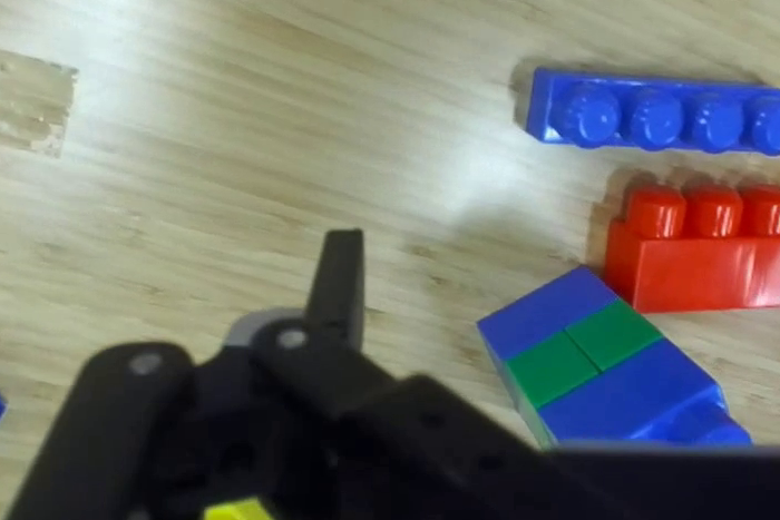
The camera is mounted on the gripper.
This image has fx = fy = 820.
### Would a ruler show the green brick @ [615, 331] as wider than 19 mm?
yes

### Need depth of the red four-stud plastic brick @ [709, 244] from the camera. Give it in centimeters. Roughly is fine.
40 cm

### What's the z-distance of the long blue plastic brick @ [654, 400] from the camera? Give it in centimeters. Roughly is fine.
32 cm

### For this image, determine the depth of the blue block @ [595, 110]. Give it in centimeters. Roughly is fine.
35 cm

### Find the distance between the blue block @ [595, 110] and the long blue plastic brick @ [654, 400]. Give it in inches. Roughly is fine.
5 in

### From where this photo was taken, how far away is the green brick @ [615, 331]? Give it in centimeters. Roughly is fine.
36 cm

